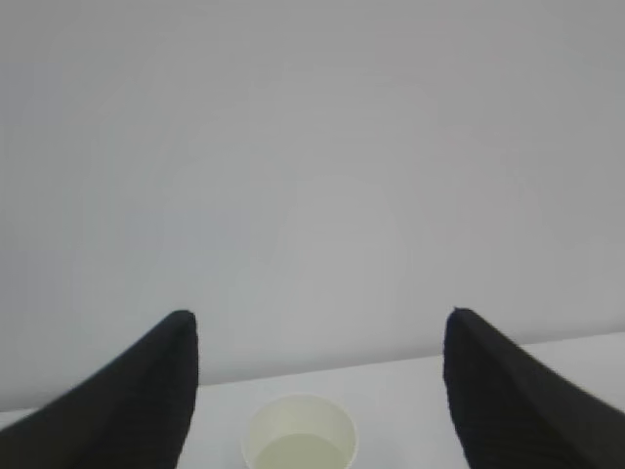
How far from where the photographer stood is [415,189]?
531 mm

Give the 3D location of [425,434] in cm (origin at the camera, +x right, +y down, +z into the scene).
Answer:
(11.6, 22.2, 49.7)

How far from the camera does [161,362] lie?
91 mm

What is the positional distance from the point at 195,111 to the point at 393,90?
0.194 metres

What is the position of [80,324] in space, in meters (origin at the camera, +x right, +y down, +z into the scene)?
(-0.253, 0.116, 0.528)

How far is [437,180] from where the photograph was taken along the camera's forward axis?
1.744 feet

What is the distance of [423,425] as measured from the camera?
0.509 m

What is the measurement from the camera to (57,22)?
1.316ft

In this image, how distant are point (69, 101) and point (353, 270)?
0.336 meters

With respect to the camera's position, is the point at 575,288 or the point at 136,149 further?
the point at 575,288

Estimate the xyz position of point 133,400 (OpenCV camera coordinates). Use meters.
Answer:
(-0.029, 0.030, 0.079)

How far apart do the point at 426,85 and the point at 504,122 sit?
0.333 feet

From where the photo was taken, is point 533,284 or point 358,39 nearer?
point 358,39

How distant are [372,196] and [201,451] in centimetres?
31.2

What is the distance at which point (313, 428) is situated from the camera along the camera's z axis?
15.29 inches

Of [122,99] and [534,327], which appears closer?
[122,99]

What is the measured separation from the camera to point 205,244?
51.4 cm

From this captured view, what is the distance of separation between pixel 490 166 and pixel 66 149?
0.434m

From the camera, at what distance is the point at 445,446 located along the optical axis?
48.3cm

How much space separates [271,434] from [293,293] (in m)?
0.197

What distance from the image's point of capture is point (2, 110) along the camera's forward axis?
424mm
